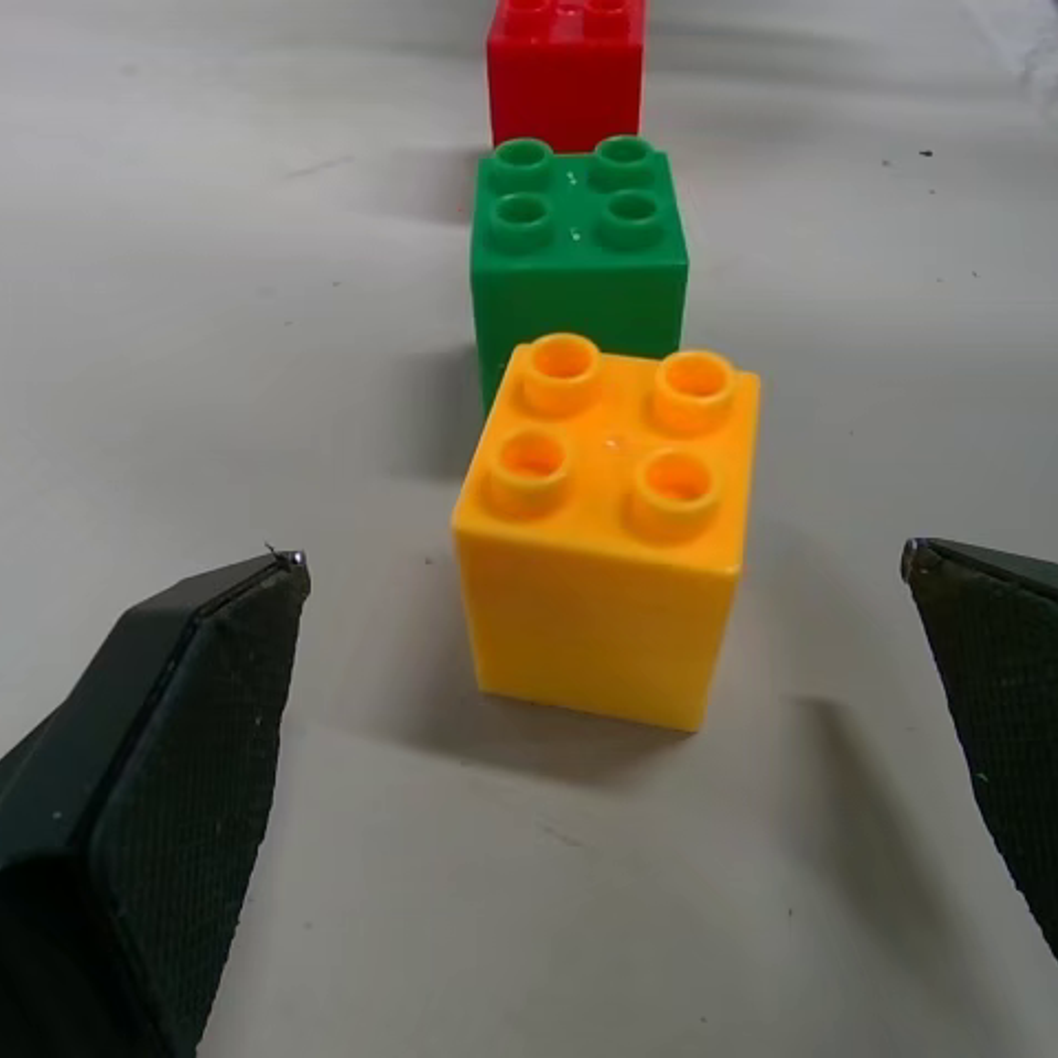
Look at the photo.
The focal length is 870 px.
the yellow-orange cube at (607, 490) long side: 4.5 cm
the yellow-orange cube at (607, 490) real width: 3.1 cm
farther from lens, the yellow-orange cube at (607, 490) or the red studded cube at (563, 56): the red studded cube
